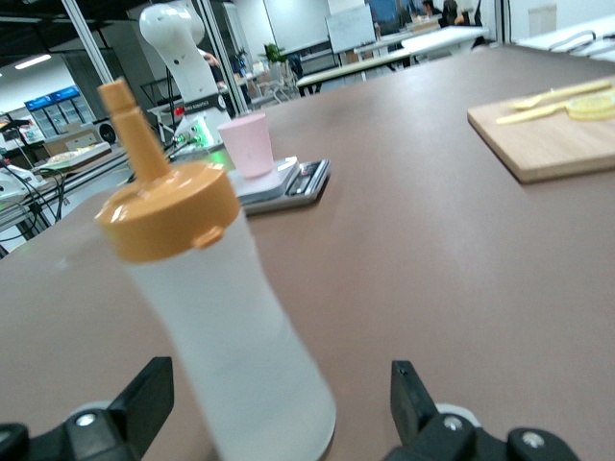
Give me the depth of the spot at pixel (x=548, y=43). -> The z-distance from the camera to the spot at pixel (x=548, y=43) is 117 cm.
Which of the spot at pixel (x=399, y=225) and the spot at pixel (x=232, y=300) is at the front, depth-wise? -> Comparing how far the spot at pixel (x=399, y=225) and the spot at pixel (x=232, y=300) are from the camera, the nearer is the spot at pixel (x=232, y=300).
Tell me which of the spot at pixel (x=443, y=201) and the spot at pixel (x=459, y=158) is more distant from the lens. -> In this photo, of the spot at pixel (x=443, y=201) and the spot at pixel (x=459, y=158), the more distant one is the spot at pixel (x=459, y=158).
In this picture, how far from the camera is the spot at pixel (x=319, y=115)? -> In camera coordinates, the spot at pixel (x=319, y=115) has a depth of 114 cm.
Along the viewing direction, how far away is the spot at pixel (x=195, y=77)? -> Looking through the camera, the spot at pixel (x=195, y=77) is about 109 cm away.
